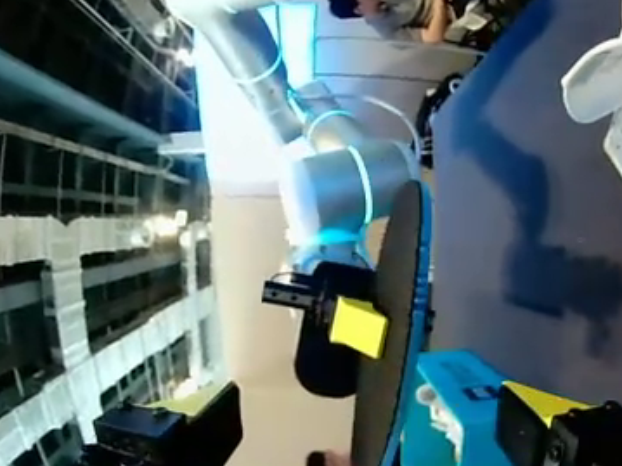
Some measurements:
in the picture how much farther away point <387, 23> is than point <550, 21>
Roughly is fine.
1.4 m
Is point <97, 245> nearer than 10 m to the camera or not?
yes
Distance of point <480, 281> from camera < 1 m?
yes
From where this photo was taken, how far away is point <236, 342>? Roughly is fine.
2.7 m
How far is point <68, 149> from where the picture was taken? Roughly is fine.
4.7 m
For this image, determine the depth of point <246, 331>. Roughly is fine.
2.7 m
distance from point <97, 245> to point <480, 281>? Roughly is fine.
5.8 m
